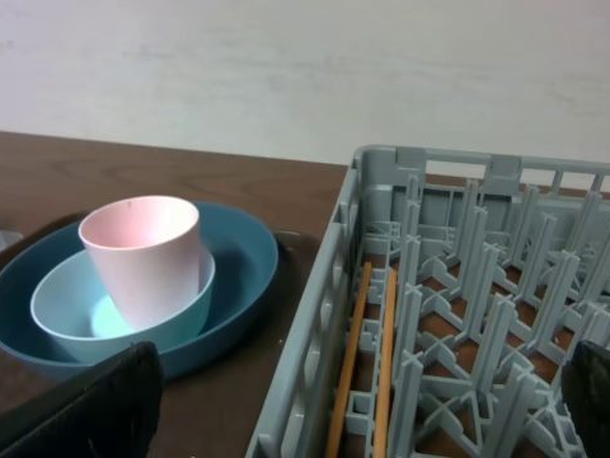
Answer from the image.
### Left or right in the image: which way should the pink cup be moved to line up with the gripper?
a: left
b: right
b

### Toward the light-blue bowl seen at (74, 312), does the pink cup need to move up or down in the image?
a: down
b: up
a

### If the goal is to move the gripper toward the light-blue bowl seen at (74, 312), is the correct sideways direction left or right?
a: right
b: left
b

